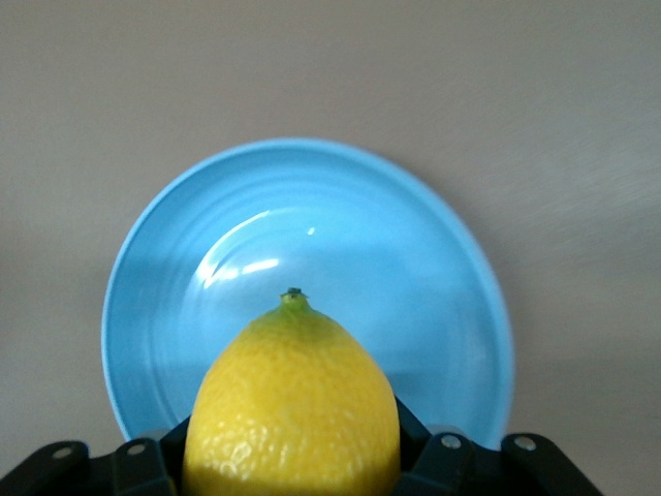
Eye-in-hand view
Could you tell me how far apart pixel (x=373, y=462) and the blue plate at (x=434, y=269) really are, in inches? Answer in a sentence. Answer: The 3D distance between pixel (x=373, y=462) and the blue plate at (x=434, y=269) comes to 4.0in.
From where this photo was taken, how far away is the blue plate at (x=434, y=269), in inches? Answer in a sentence. Answer: The blue plate at (x=434, y=269) appears at a camera distance of 7.1in.
Pixel (x=156, y=297) from the lemon at (x=294, y=407), distance, in inches? Answer in a sentence. Answer: The segment joining pixel (x=156, y=297) and the lemon at (x=294, y=407) has a length of 5.8in.
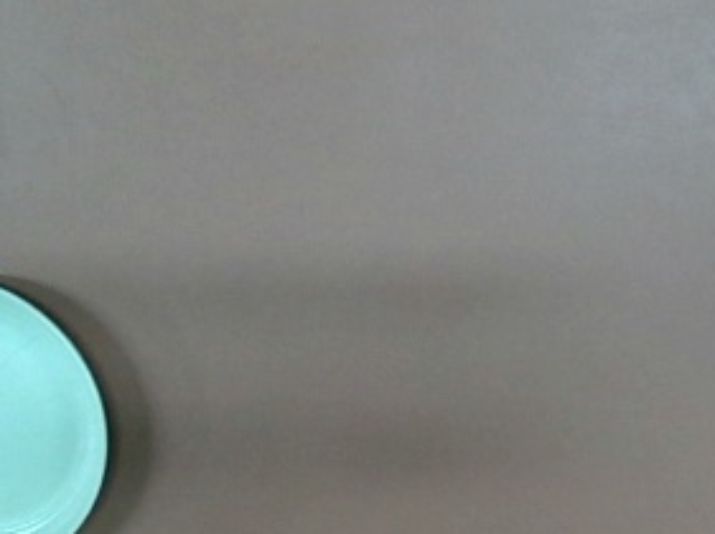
Could you tell me how far apart pixel (x=352, y=390) and pixel (x=685, y=476) really are, in inches? Answer in a sentence. Answer: The 3D distance between pixel (x=352, y=390) and pixel (x=685, y=476) comes to 8.6in.
From where this photo was taken, how far away is pixel (x=685, y=476), in inches? Answer in a sentence. Answer: Pixel (x=685, y=476) appears at a camera distance of 23.2in.
Pixel (x=388, y=191) from pixel (x=92, y=260), distance, in inches? Answer in a sentence. Answer: The segment joining pixel (x=388, y=191) and pixel (x=92, y=260) has a length of 7.5in.
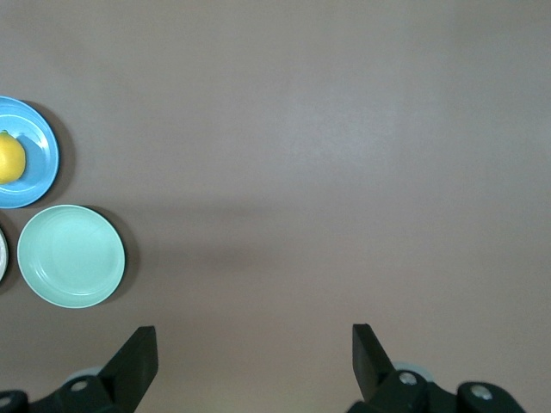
Could you tell me how far apart the lemon at (x=9, y=159) and the blue plate at (x=34, y=163) really are, in inches? Answer in a sentence. Answer: The 3D distance between the lemon at (x=9, y=159) and the blue plate at (x=34, y=163) comes to 1.7in.
From where this photo was taken, how far away is the blue plate at (x=34, y=163), in inches? Answer in a sentence. Answer: The blue plate at (x=34, y=163) appears at a camera distance of 23.8in.
Pixel (x=139, y=299) from pixel (x=171, y=356), distance, in inches? Answer in a sentence. Answer: The segment joining pixel (x=139, y=299) and pixel (x=171, y=356) has a length of 5.2in.
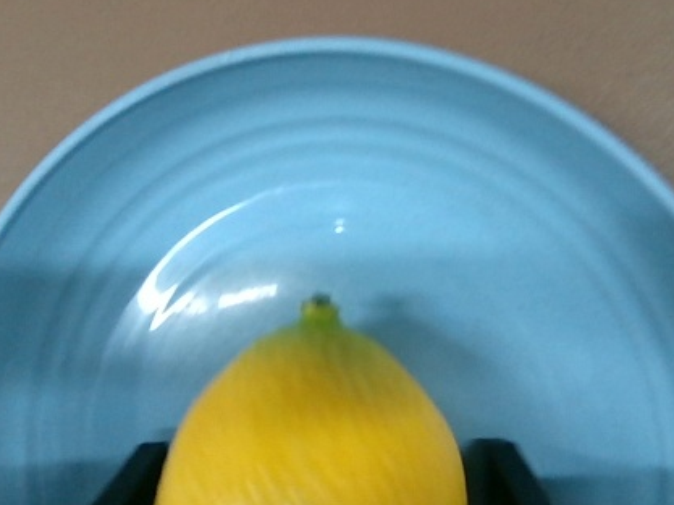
Could you tell me how far apart pixel (x=99, y=318) and pixel (x=429, y=347) really are, in inches? Answer in a sentence. Answer: The 3D distance between pixel (x=99, y=318) and pixel (x=429, y=347) comes to 3.4in.
From where this photo was taken, how far away is the yellow lemon at (x=312, y=468), in inches? Answer in a sentence. Answer: The yellow lemon at (x=312, y=468) appears at a camera distance of 4.3in.
The blue plate at (x=579, y=258) from pixel (x=91, y=151), distance, in inches? Answer in a sentence. Answer: The segment joining the blue plate at (x=579, y=258) and pixel (x=91, y=151) has a length of 4.6in.
